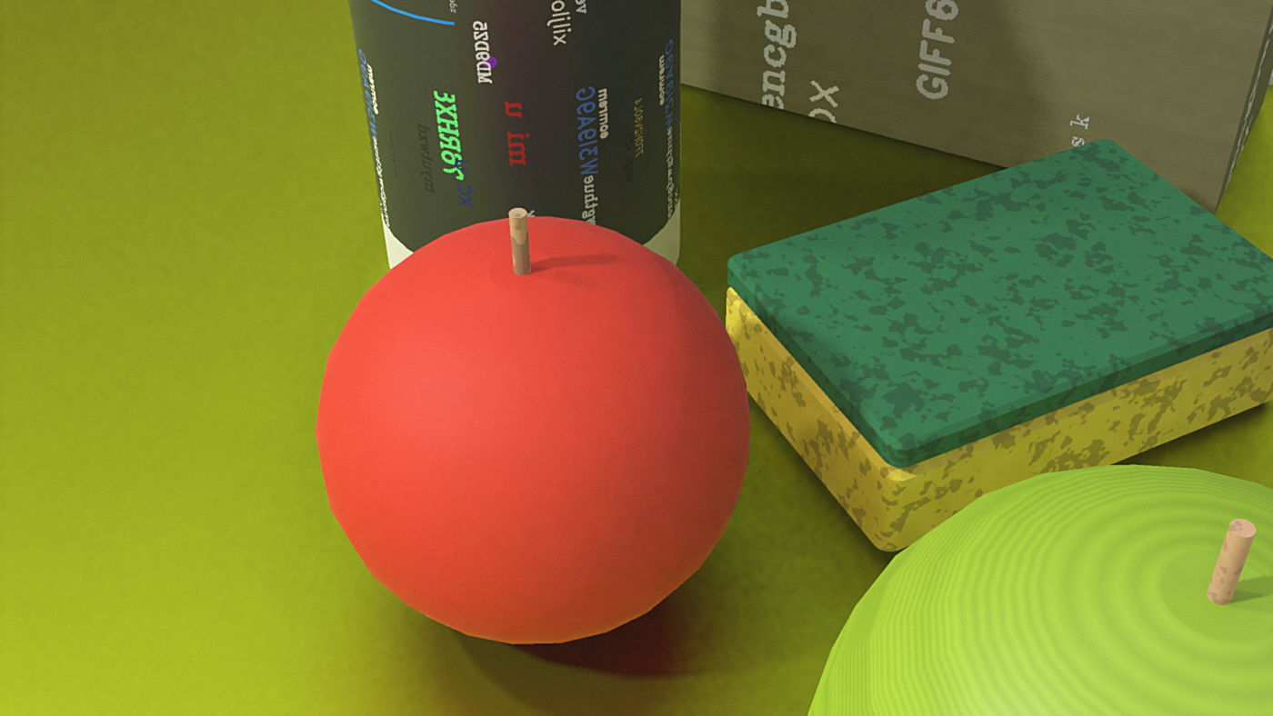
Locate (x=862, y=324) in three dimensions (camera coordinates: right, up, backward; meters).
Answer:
(0.040, 0.006, -0.268)

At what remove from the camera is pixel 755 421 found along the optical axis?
0.289 metres

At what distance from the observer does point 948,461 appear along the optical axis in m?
0.253

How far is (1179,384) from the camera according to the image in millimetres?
271

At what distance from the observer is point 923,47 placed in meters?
0.344

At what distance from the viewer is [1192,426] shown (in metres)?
0.281

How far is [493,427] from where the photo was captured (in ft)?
0.689

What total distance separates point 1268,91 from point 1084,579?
0.256 metres

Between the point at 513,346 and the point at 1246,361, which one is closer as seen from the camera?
the point at 513,346

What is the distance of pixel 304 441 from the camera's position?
0.943ft

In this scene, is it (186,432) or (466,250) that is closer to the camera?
(466,250)

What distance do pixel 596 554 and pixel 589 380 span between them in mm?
25

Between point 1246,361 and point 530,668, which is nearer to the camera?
point 530,668

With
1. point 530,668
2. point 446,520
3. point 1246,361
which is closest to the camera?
point 446,520

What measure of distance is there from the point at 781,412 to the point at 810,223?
7.0 cm

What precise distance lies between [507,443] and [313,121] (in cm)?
18.8

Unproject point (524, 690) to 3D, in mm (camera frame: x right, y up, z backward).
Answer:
(-18, -53, -243)

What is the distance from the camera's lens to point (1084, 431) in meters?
0.266

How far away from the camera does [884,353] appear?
0.860 feet

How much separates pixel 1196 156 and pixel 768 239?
9.3 centimetres

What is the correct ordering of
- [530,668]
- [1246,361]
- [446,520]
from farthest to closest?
[1246,361] → [530,668] → [446,520]

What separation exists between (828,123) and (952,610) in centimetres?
21.9

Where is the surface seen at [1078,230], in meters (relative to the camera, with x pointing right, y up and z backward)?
(0.083, 0.024, -0.288)
